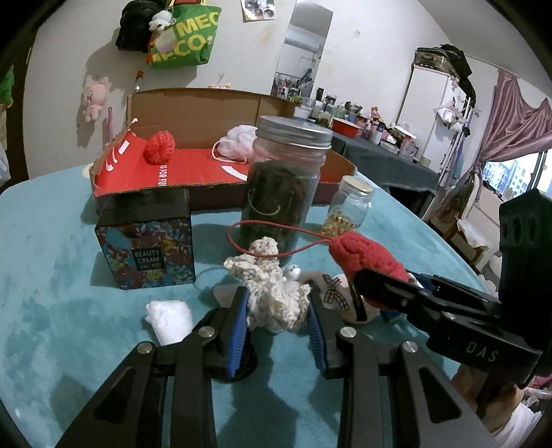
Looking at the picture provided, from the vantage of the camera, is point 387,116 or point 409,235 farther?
point 387,116

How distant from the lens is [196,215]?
23.1 centimetres

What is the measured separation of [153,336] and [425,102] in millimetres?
2198

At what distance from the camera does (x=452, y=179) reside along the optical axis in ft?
5.442

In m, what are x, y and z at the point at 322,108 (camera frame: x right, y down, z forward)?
(0.282, -0.813, 1.112)

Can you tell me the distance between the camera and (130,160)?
0.263m

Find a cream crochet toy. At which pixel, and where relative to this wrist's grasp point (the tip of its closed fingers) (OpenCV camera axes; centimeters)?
[276, 289], offset (0.0, -0.8, -2.1)

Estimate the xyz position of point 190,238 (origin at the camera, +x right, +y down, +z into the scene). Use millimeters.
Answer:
(-57, -1, 132)

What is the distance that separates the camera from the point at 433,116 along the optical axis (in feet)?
3.925

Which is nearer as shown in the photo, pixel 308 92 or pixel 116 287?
pixel 116 287

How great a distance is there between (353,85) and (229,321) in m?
1.781

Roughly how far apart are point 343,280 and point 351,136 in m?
1.124

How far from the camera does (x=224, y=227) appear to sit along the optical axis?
226 millimetres

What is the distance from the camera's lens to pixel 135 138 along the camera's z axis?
0.313 metres

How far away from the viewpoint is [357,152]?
0.825 m

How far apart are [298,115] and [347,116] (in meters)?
0.367

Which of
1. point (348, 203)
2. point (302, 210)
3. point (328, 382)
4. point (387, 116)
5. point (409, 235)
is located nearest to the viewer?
point (328, 382)

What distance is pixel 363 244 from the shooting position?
0.462 feet
